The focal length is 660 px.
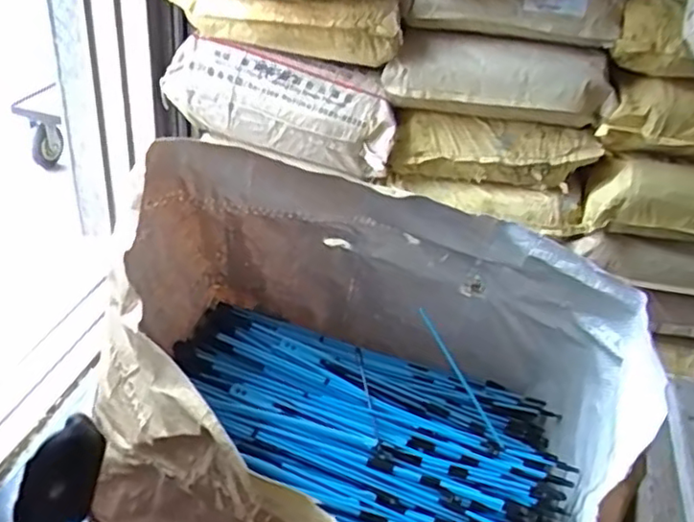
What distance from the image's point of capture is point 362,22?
1.145 meters

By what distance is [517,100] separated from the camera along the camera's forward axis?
3.905 ft

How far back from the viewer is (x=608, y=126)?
117.2cm

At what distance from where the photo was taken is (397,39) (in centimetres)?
117.7

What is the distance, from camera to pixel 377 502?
0.485m

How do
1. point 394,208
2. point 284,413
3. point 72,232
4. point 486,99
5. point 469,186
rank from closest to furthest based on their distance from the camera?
point 284,413
point 394,208
point 486,99
point 469,186
point 72,232

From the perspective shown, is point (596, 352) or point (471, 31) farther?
point (471, 31)

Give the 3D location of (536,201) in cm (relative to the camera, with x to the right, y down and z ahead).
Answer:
(36.4, -11.3, 127.0)

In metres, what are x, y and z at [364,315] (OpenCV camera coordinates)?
(0.018, 0.055, 0.676)

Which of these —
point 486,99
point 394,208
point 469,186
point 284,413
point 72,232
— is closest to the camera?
point 284,413

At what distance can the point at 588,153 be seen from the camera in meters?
1.211

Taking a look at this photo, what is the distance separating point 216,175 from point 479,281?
255 millimetres

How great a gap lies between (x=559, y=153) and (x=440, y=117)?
229 millimetres

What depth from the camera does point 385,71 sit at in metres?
1.207

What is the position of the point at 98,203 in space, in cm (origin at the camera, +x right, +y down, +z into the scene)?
(-58.4, -13.4, 155.2)

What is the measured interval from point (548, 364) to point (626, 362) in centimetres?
10.2

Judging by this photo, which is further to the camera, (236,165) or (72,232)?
(72,232)

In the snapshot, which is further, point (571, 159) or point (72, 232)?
point (72, 232)

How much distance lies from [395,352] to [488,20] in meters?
0.743

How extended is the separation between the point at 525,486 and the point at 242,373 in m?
0.243

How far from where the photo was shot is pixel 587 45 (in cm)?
119.8

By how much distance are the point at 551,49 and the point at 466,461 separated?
0.921 meters

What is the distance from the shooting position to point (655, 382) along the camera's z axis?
1.600 feet
